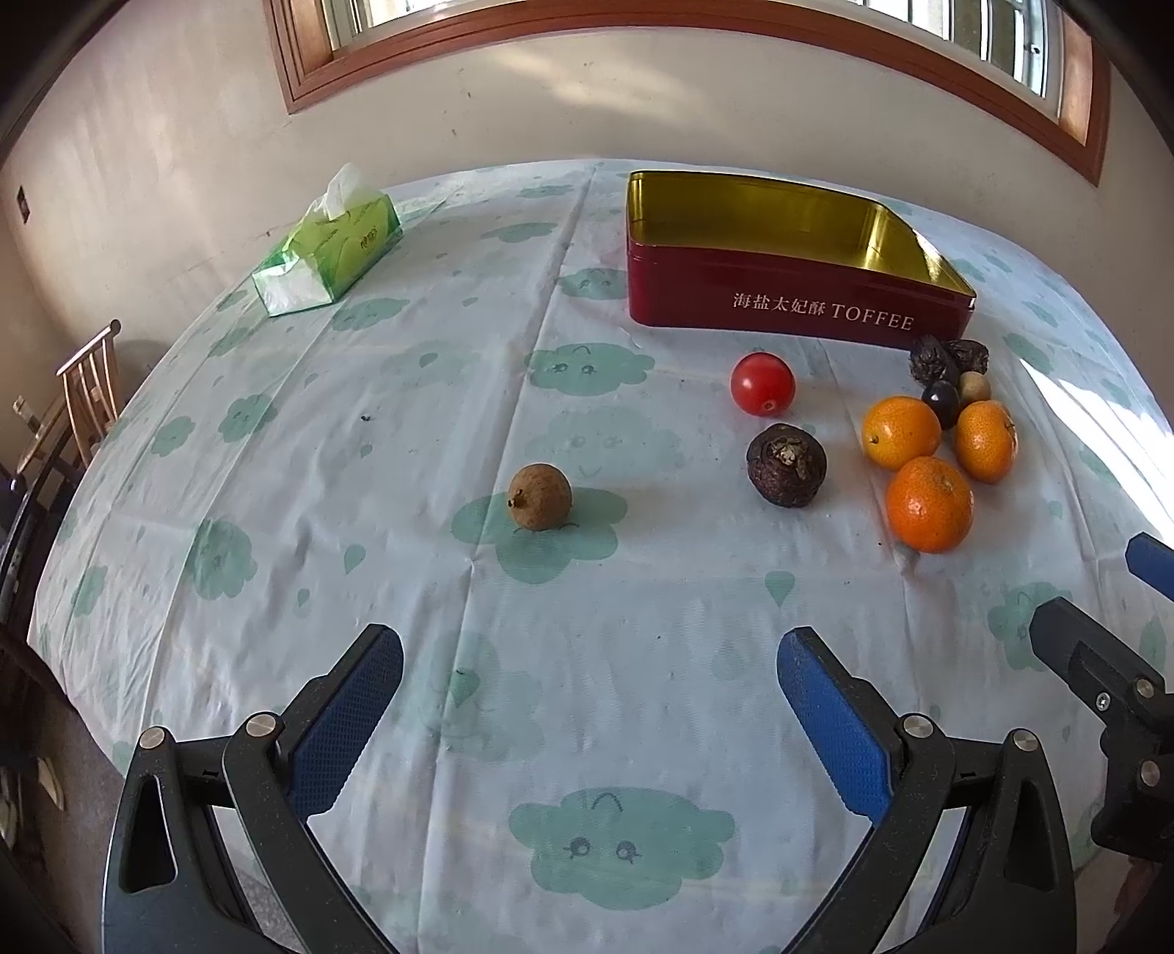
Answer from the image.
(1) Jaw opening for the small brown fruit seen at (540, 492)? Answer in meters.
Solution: roughly 0.024 meters
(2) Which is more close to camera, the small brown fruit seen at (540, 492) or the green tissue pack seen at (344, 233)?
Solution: The small brown fruit.
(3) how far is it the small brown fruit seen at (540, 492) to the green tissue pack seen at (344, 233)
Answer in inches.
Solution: Close to 13.2 inches.
